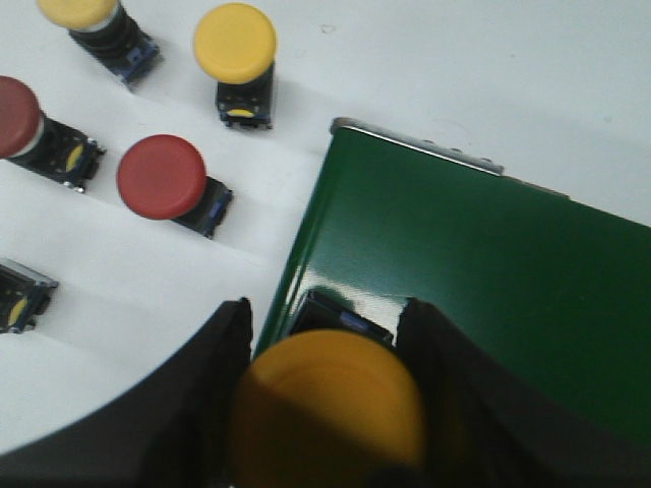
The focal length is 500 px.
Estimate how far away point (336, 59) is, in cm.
31.0
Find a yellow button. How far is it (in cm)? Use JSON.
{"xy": [326, 402], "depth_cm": 9.5}
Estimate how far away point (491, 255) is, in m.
0.222
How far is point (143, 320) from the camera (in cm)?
28.0
